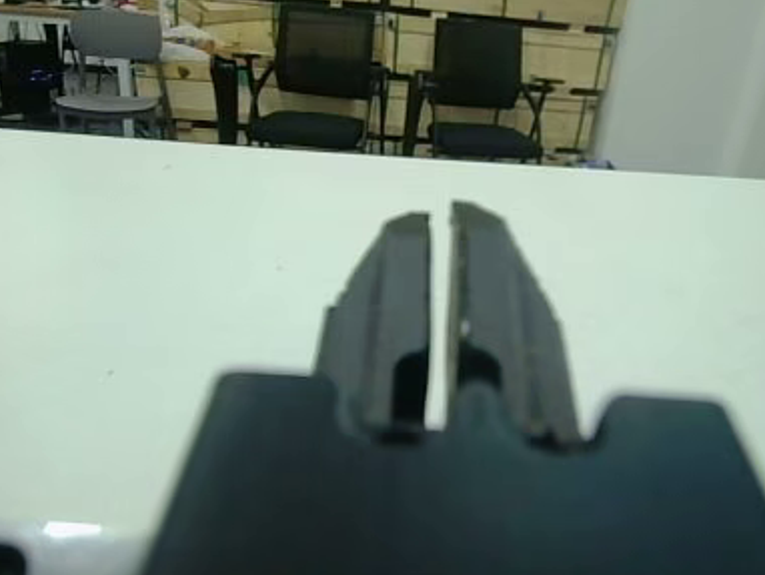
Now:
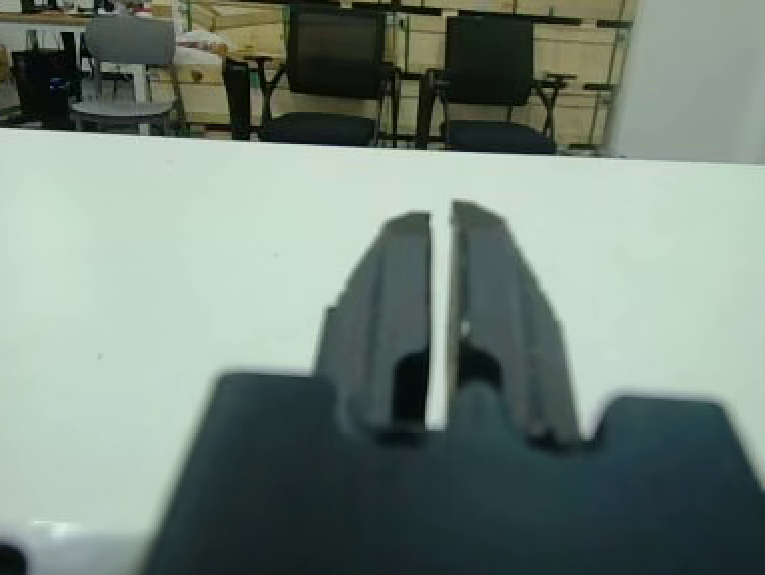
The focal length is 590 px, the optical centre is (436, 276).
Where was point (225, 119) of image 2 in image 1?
[211, 115]
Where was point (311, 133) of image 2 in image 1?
[299, 132]
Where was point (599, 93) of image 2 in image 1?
[586, 97]
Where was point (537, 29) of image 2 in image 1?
[526, 32]
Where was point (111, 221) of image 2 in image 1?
[110, 229]
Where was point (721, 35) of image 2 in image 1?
[707, 43]
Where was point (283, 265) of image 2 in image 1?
[286, 277]
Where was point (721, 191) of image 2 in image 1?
[712, 205]
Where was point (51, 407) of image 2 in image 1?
[62, 424]
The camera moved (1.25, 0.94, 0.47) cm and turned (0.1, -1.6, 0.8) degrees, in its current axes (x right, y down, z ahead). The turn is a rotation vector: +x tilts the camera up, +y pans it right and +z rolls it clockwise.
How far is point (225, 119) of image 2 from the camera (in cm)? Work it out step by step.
In image 1: (211, 115)
Lens distortion: small
Without the rotation = (211, 115) rotated by (-0.1, 1.6, -0.8) degrees = (228, 121)
Disparity in x = 228 − 225 = 3 px, too small to triangulate
Depth ≈ 276.2 cm
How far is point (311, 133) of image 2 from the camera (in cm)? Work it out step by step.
In image 1: (299, 132)
Lens distortion: small
Without the rotation = (299, 132) rotated by (-0.1, 1.6, -0.8) degrees = (314, 136)
Disparity in x = 314 − 311 = 3 px, too small to triangulate
Depth ≈ 246.7 cm
